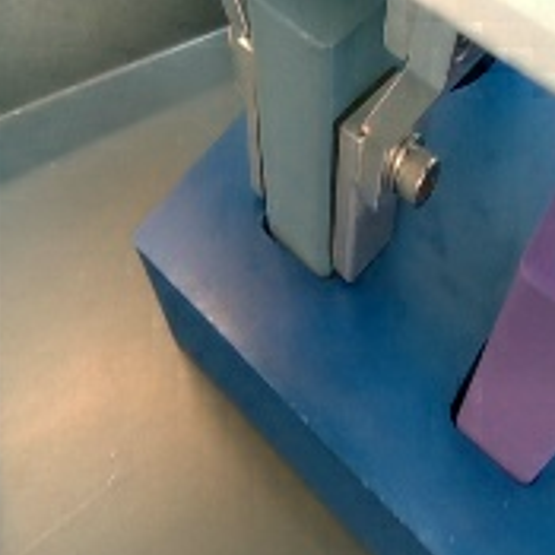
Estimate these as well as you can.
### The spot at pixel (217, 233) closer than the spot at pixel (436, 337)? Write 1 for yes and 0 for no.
0

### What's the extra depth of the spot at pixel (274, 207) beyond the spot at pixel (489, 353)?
about 51 millimetres

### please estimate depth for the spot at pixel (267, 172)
about 144 millimetres

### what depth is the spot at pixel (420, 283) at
about 146 millimetres

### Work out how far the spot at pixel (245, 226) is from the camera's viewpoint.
about 162 millimetres

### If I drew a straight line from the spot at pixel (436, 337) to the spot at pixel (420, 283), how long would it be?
about 14 millimetres

